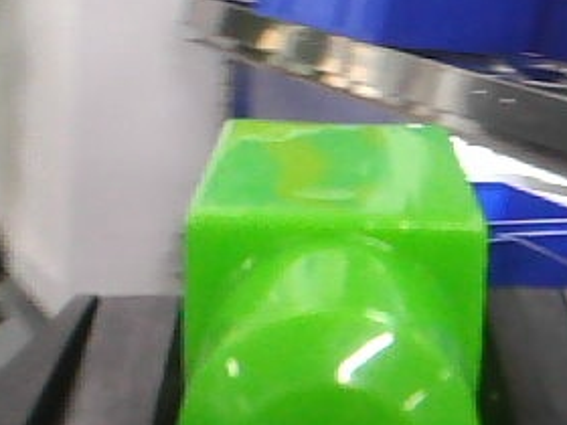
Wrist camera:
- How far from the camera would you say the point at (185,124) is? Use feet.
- The camera is 8 feet from the point at (185,124).
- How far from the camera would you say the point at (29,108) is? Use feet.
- The camera is 9 feet from the point at (29,108).
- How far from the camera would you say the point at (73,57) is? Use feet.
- The camera is 8 feet from the point at (73,57).
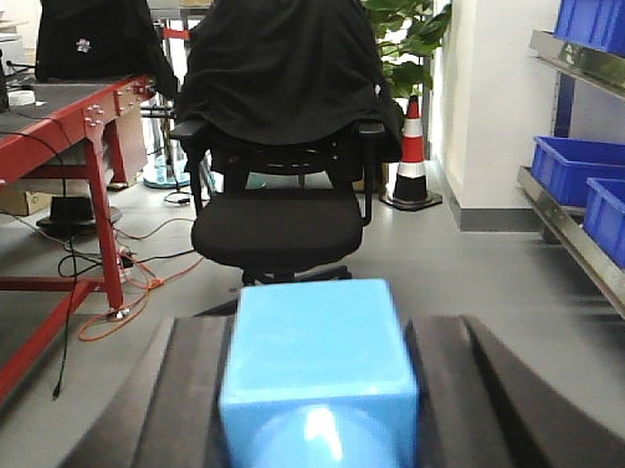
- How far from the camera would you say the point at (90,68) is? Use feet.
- The camera is 7 feet from the point at (90,68).
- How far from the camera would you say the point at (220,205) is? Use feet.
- The camera is 6 feet from the point at (220,205).
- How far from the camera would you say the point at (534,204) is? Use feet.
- The camera is 7 feet from the point at (534,204).
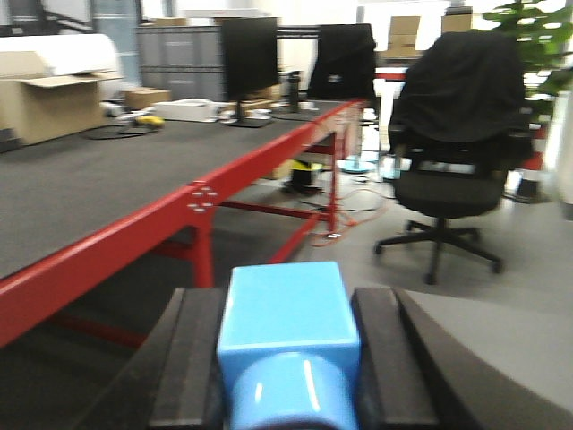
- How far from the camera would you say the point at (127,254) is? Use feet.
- The camera is 3 feet from the point at (127,254).
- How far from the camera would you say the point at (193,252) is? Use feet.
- The camera is 4 feet from the point at (193,252).
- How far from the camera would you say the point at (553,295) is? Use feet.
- The camera is 6 feet from the point at (553,295).
